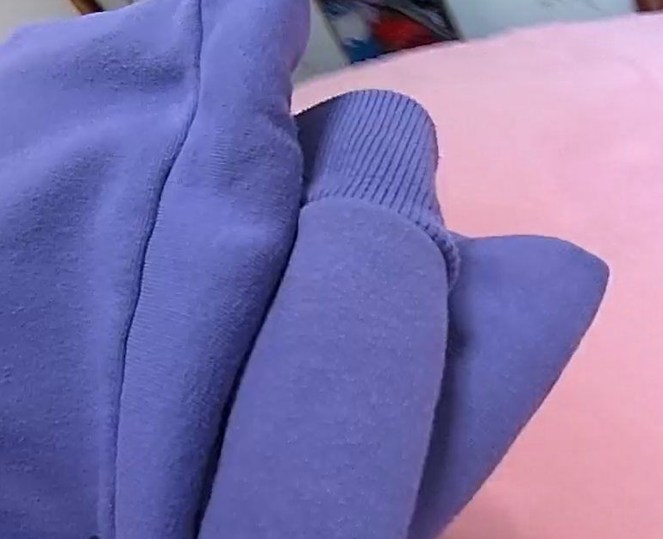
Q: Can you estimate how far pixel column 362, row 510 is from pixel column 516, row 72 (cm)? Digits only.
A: 95.8
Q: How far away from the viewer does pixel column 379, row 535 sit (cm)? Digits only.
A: 6.9
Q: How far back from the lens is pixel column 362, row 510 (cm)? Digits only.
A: 7.0
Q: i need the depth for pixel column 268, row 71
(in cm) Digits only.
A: 10.8
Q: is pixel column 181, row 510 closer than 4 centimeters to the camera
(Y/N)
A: N
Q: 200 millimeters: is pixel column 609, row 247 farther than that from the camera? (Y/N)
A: Y
